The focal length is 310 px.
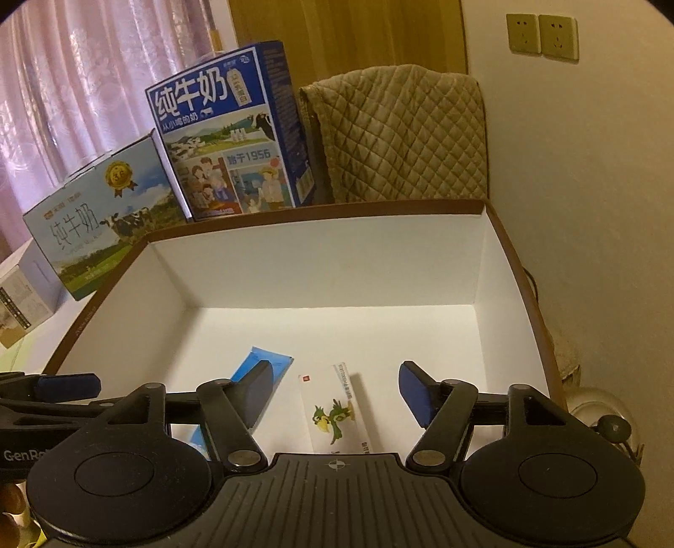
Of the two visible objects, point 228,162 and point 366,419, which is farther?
point 228,162

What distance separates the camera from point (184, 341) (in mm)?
332

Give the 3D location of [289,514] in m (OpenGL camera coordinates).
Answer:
(-0.008, -0.037, -0.042)

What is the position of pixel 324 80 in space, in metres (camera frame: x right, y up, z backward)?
(-0.020, 0.384, -0.481)

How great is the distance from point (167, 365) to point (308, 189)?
359 millimetres

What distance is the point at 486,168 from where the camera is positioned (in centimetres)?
66.9

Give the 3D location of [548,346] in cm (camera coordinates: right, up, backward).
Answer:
(10.3, -2.7, -12.7)

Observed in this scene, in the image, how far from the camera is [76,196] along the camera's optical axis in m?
0.359

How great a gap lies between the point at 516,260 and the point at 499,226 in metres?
0.040

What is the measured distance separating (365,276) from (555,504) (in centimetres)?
26.2

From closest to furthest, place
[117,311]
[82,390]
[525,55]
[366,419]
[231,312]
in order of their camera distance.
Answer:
[82,390] < [366,419] < [117,311] < [231,312] < [525,55]

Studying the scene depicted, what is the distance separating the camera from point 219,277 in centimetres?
32.5

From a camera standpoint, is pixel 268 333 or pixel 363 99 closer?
pixel 268 333

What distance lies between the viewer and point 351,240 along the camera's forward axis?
0.876ft

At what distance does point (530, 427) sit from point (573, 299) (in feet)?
2.234

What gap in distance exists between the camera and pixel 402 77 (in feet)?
1.671

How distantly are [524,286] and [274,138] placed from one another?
15.32 inches

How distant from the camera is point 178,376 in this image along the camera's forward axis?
29.7 centimetres

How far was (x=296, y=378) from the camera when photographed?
0.906 ft

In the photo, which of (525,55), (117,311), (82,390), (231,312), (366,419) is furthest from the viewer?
(525,55)

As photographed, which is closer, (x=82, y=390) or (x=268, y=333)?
(x=82, y=390)

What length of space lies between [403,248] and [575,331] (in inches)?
23.09

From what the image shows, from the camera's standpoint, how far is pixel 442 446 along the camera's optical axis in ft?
0.200
